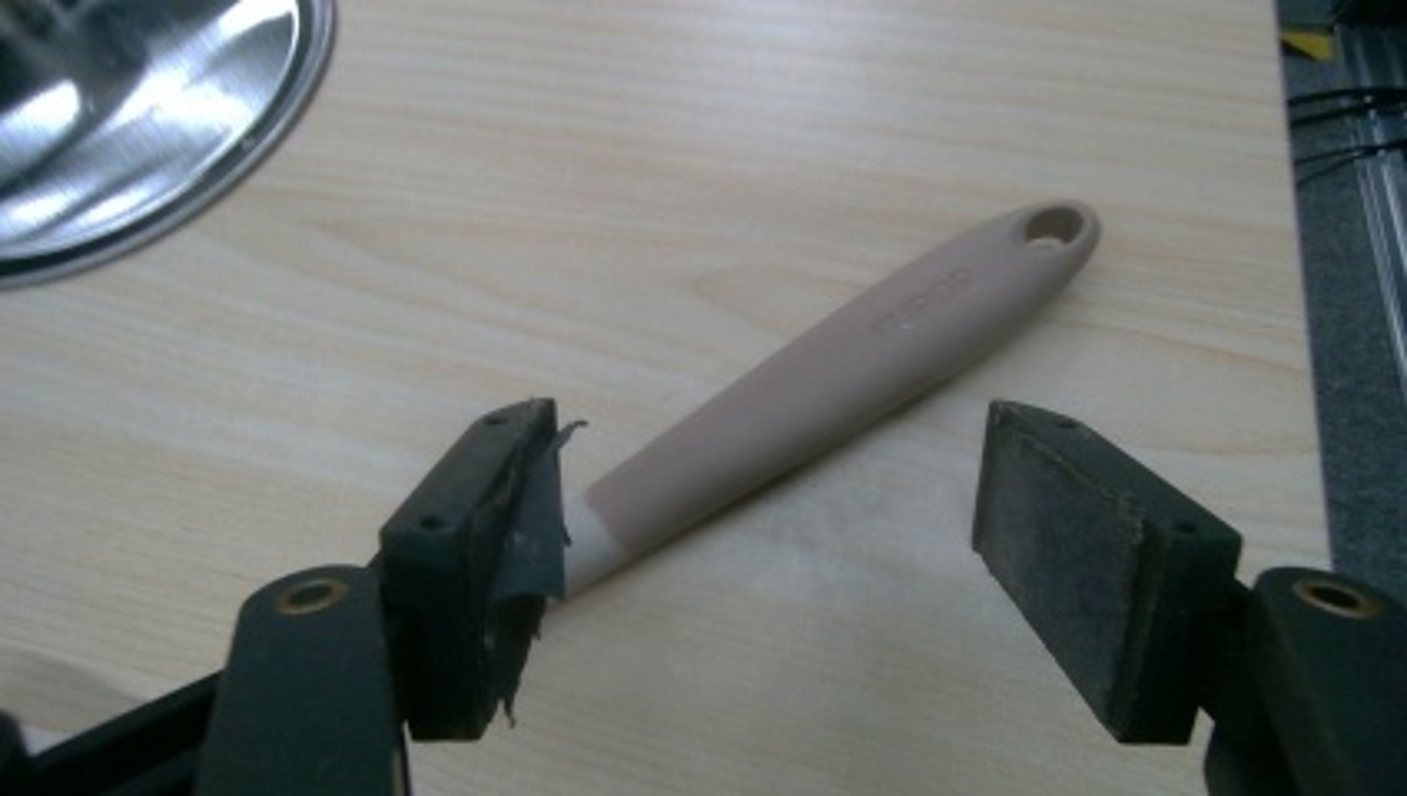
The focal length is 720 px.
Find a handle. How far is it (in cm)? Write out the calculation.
Location: (924, 323)
Opposite edges: (797, 343), (850, 432)
Apparent size = √((850 − 797)² + (432 − 343)²) = 104 px
Real size ≈ 2.2 cm
Distance from the camera = focal length × real size / apparent size = 720 × 2.2 / 104 = 15.2 cm
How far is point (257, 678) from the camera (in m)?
0.055
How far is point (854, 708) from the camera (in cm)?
13.2
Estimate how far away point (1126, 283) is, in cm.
16.2
